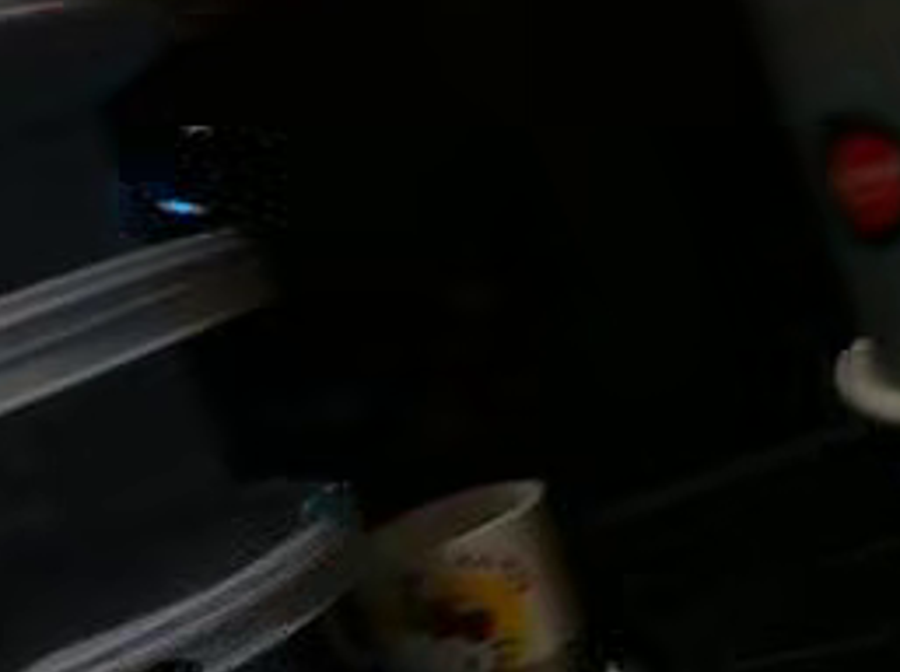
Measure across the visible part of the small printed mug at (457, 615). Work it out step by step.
Physical span ≈ 8.0 cm
Opposite edges: (373, 641), (568, 583)
Span in the image = sqrt((568 - 373)^2 + (641 - 583)^2) = 203 px
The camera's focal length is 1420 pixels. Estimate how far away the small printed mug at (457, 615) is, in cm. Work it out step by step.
Depth = focal length * physical span / span in the image = 1420 * 8.0 / 203 = 56.0 cm
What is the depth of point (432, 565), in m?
0.547
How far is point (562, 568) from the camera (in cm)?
56.3
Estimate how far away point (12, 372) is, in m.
0.414
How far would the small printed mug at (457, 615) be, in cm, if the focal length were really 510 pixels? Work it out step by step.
Depth = focal length * physical span / span in the image = 510 * 8.0 / 203 = 20.1 cm
